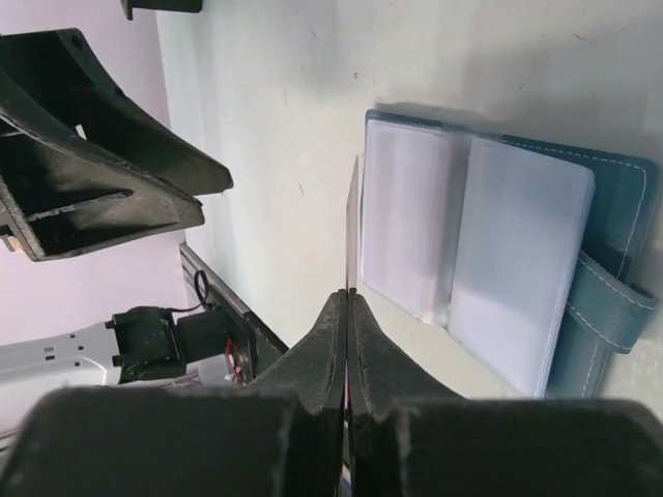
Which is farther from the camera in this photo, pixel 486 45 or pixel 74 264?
pixel 74 264

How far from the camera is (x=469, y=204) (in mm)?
189

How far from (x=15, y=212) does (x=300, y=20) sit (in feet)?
0.706

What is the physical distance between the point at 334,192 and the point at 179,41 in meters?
0.437

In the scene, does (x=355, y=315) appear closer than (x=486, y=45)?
Yes

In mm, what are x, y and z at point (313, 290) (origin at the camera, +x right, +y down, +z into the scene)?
(-15, 35, 377)

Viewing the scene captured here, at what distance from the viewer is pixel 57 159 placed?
0.213m

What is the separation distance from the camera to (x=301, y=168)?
353mm

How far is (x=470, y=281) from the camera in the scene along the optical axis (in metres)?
0.194

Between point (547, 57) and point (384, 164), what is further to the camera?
point (384, 164)

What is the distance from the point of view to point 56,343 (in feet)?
1.649

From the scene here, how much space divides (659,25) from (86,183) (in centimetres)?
23.5

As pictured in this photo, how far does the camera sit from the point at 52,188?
0.220 metres

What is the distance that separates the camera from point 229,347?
23.81 inches

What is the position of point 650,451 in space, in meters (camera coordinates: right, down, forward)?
(0.022, 0.014, 0.029)

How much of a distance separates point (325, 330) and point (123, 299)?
33.44 inches

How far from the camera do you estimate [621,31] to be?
0.135m

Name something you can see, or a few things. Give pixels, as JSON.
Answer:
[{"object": "card", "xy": [352, 223]}]
